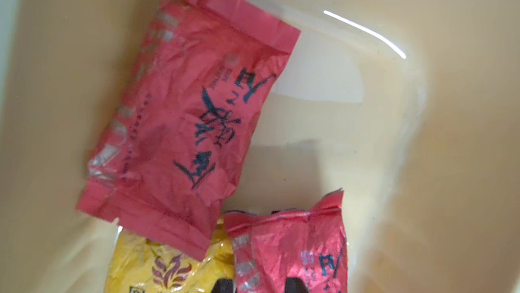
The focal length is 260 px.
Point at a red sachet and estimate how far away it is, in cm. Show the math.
Pixel: (165, 164)
Edges: (128, 86), (249, 141)
Size in the image = sqrt((249 - 128)^2 + (141 - 86)^2) = 133 px
True size ≈ 4.9 cm
Distance = focal length * true size / size in the image = 260 * 4.9 / 133 = 9.6 cm
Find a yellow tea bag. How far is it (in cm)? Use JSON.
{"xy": [157, 286], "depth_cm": 10.9}
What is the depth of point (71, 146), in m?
0.090
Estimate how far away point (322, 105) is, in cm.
13.2
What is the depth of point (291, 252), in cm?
11.5
